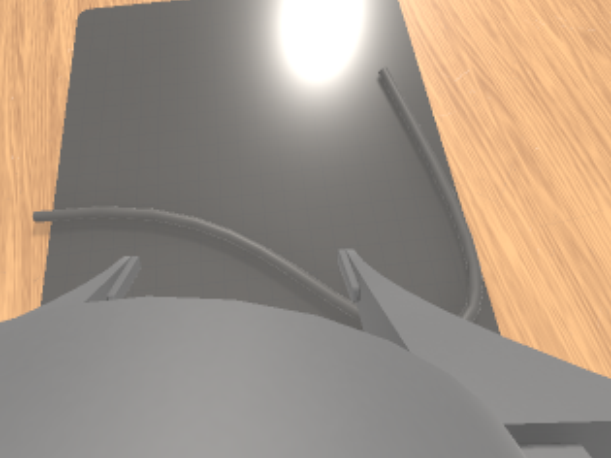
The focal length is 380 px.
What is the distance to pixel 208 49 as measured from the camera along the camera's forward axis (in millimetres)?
244

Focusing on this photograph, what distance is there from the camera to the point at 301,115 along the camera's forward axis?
9.06 inches

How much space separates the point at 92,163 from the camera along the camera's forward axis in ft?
0.696

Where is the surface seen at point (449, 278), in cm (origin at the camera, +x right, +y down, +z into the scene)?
(7.2, 2.5, 20.2)

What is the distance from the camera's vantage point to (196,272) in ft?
0.641

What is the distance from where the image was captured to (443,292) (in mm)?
200

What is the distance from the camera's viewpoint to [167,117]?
0.225 m

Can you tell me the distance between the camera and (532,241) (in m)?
0.212

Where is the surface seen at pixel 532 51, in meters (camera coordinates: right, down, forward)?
(0.145, -0.115, 0.255)

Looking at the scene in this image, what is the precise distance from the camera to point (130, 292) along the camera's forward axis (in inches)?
7.48

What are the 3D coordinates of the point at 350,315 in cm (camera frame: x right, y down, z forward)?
(2.1, 4.2, 19.0)

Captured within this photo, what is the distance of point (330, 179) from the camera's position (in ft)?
0.712
